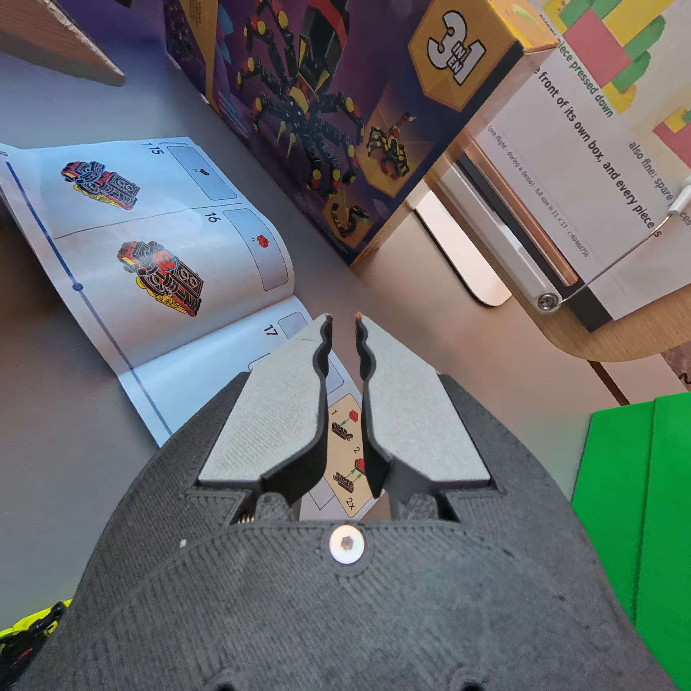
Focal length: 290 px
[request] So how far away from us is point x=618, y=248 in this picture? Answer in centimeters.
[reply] about 18.1 centimeters
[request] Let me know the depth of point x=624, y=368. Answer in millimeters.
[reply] about 357 millimeters
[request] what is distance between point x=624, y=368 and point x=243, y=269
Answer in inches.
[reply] about 17.8 inches
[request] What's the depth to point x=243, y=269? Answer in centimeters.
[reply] about 15.8 centimeters
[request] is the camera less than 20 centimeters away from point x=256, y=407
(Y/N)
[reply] Y
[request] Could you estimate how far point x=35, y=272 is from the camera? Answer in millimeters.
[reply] about 135 millimeters
